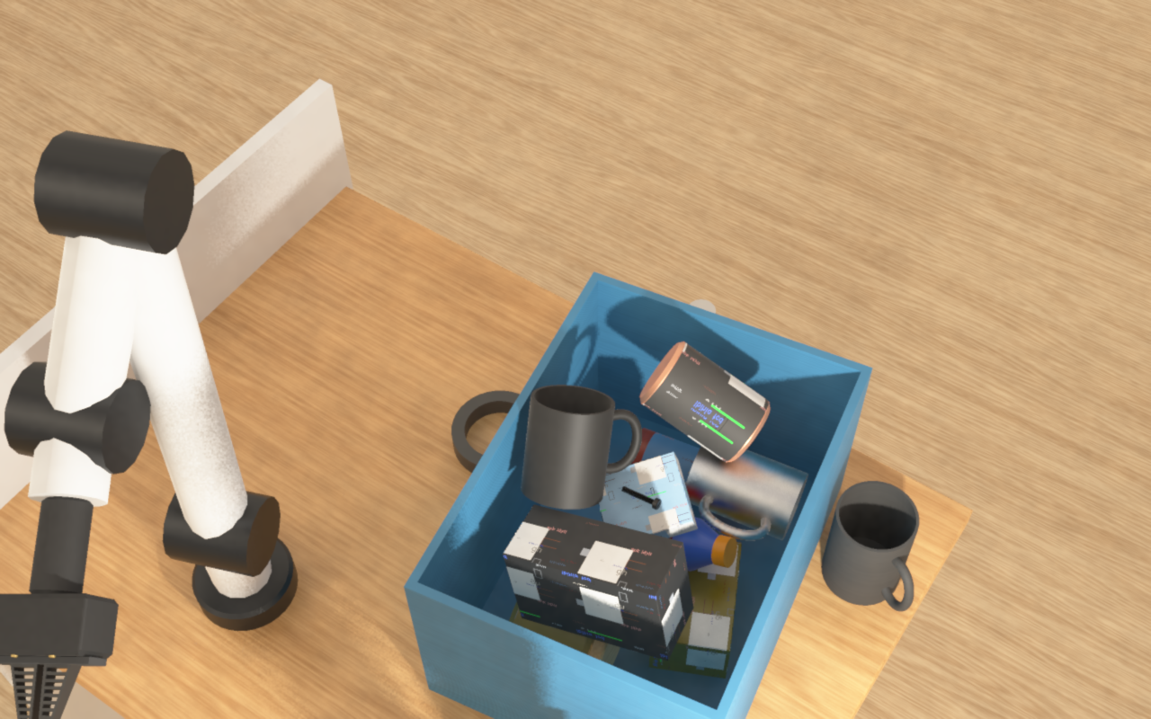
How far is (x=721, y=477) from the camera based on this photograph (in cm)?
136.4

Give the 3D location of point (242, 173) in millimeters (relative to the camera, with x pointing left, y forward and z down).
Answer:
(391, 1605, -219)

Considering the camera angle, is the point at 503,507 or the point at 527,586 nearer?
the point at 527,586

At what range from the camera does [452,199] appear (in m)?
3.033

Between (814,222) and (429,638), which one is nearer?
(429,638)

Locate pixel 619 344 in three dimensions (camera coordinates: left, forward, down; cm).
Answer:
(-4.7, 148.1, -1.6)

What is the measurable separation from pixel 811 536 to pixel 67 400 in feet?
2.289

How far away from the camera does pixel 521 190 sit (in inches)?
119.95

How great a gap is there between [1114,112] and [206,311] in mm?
2324

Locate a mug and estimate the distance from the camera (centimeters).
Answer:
(745, 493), 135.8 centimeters

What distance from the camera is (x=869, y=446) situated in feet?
8.614

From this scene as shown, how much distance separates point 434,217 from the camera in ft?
9.852

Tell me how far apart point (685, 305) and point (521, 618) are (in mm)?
354

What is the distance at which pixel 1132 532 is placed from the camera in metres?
2.504

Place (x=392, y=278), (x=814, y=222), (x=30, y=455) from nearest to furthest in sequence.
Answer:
(x=30, y=455) < (x=392, y=278) < (x=814, y=222)

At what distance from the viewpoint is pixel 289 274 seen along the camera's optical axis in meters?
1.712

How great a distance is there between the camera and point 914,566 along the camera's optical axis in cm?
145.3

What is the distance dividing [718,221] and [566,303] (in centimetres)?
136.5
